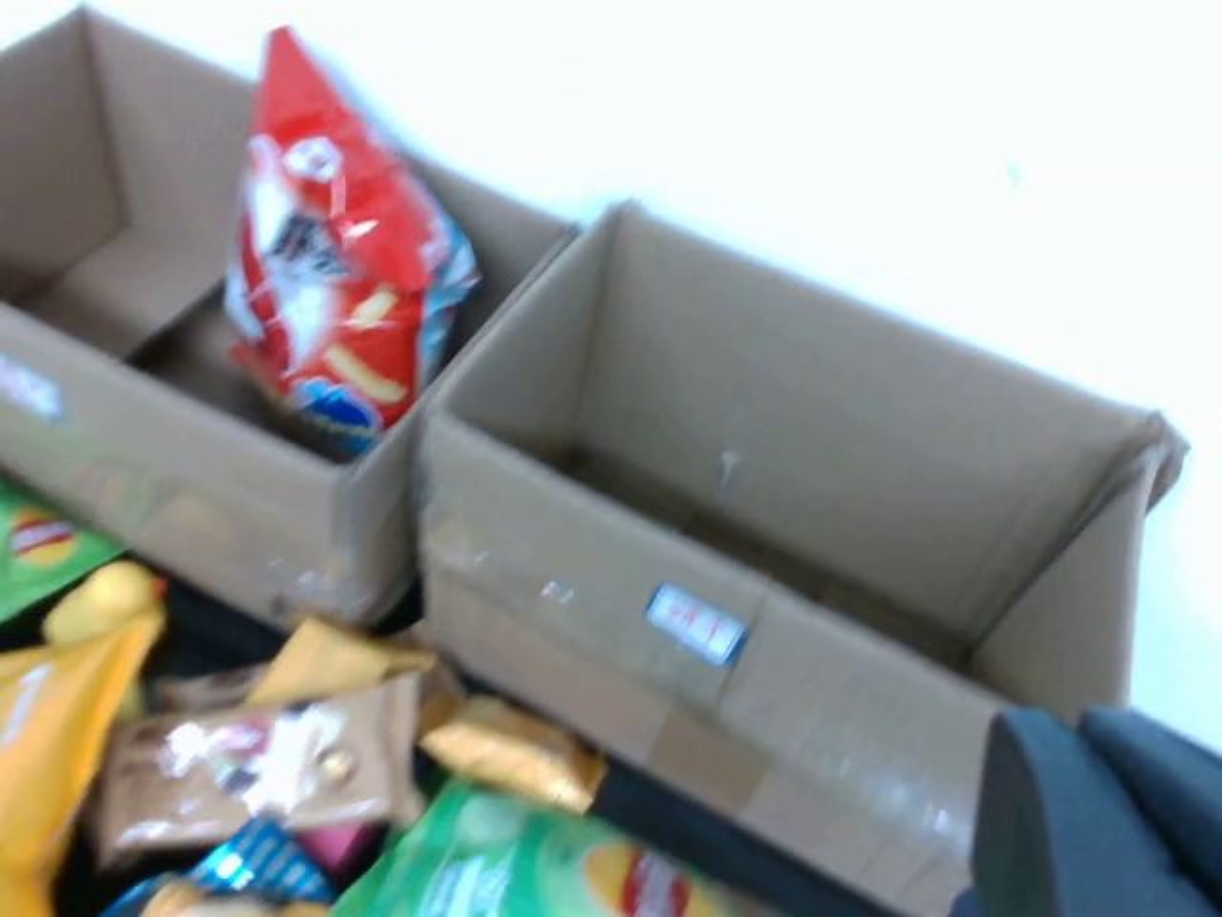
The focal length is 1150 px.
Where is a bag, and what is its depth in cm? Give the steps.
Position in the image: (337, 268)
Endpoints: (230, 318), (403, 168)
Span in the image = sqrt((403 - 230)^2 + (318 - 168)^2) = 229 px
Real span ≈ 12.0 cm
Depth = focal length * real span / span in the image = 1150 * 12.0 / 229 = 60.3 cm
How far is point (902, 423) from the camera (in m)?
0.58
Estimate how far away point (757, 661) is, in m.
0.45
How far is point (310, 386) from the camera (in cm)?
60.6
